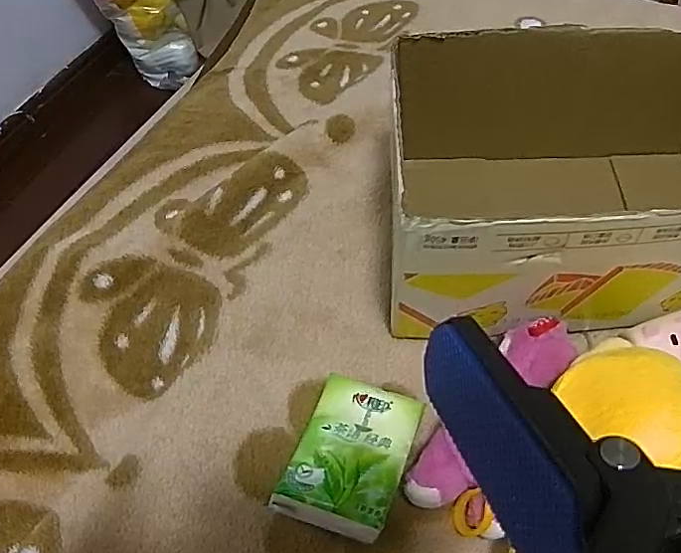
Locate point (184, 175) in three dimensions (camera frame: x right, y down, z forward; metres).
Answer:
(-0.123, -0.080, 0.471)

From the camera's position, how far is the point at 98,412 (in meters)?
0.351

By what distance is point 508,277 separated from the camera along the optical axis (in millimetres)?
305

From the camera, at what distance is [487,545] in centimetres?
28.5

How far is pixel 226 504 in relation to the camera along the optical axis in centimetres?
30.0

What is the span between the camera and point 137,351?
37.3cm

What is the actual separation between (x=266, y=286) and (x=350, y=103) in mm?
184

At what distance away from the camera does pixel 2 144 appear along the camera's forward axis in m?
1.113

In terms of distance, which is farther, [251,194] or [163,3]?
[163,3]

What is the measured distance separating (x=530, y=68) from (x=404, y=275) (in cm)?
16.7

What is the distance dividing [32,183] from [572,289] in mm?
1163

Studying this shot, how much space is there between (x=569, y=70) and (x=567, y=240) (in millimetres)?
149

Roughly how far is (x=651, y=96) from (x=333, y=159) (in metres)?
0.243

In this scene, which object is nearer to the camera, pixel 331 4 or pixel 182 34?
pixel 331 4

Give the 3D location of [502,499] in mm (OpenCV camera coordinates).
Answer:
(27, 35, 90)

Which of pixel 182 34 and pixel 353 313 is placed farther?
pixel 182 34

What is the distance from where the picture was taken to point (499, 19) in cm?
57.4

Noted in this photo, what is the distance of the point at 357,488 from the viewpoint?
0.275 meters

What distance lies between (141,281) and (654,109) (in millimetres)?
381

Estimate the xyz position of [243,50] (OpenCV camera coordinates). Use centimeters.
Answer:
(-9.8, -23.6, 60.7)

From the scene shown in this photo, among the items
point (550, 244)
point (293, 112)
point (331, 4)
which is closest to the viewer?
point (550, 244)

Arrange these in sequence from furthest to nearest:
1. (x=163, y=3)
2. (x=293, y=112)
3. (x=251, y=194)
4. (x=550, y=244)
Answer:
(x=163, y=3)
(x=293, y=112)
(x=251, y=194)
(x=550, y=244)

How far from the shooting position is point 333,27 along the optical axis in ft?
1.982
